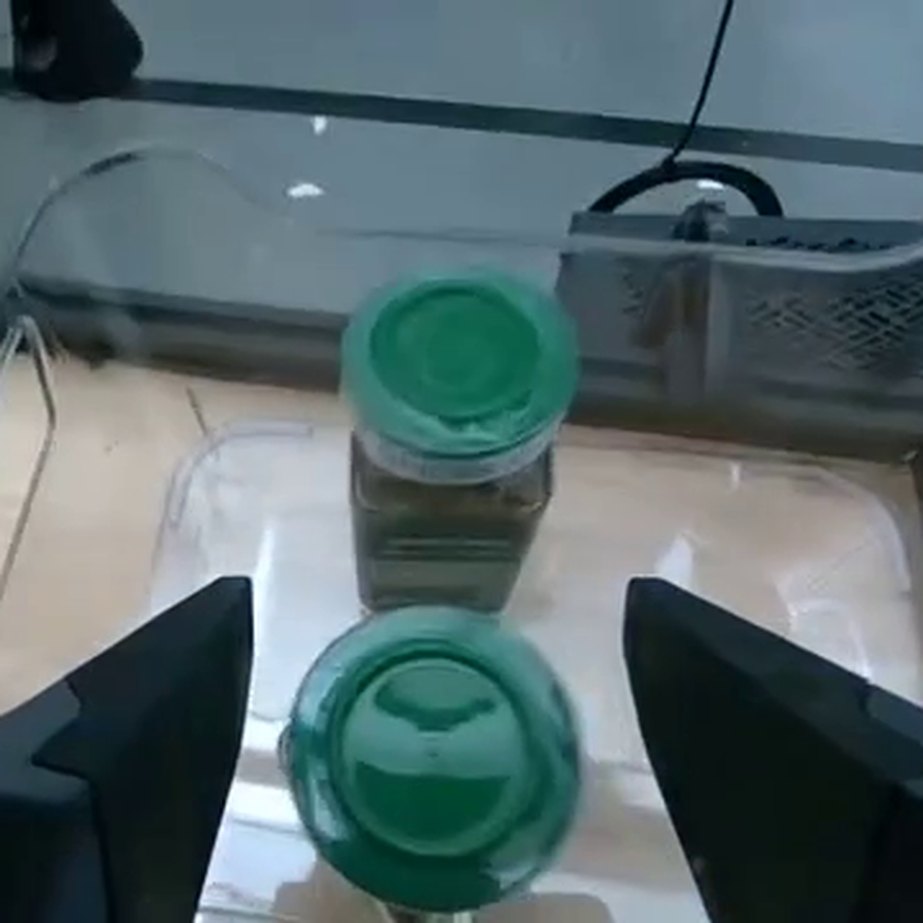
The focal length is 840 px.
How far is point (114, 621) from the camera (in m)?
0.25
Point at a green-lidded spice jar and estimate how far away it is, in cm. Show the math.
Position in the image: (462, 344)
Edge pixels: (352, 442), (552, 442)
Span in the image = 552 − 352 = 200 px
Real span ≈ 3.9 cm
Depth = focal length × real span ÷ span in the image = 840 × 3.9 ÷ 200 = 16.4 cm
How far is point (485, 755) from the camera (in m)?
0.13
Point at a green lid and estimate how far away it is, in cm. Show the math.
Position in the image: (434, 734)
Edge pixels: (285, 760), (578, 760)
Span in the image = 578 − 285 = 293 px
Real span ≈ 4.6 cm
Depth = focal length × real span ÷ span in the image = 840 × 4.6 ÷ 293 = 13.2 cm
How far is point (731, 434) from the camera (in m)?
0.27
